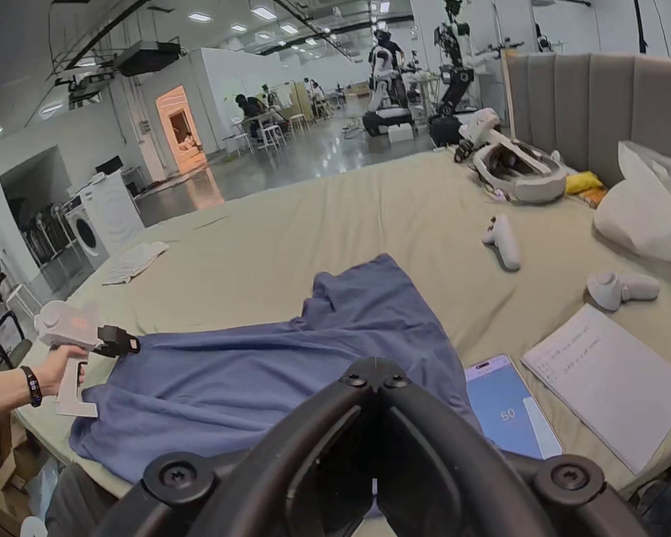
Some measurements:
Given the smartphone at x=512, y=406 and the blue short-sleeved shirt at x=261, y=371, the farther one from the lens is the blue short-sleeved shirt.
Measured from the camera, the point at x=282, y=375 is 0.388 m away.
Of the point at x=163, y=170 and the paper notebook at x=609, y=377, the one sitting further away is the point at x=163, y=170.
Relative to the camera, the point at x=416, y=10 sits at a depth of 3.888 m.
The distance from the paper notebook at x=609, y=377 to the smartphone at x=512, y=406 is 0.131 m.
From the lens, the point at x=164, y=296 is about 0.666 m away.
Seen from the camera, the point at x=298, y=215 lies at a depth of 0.838 m.
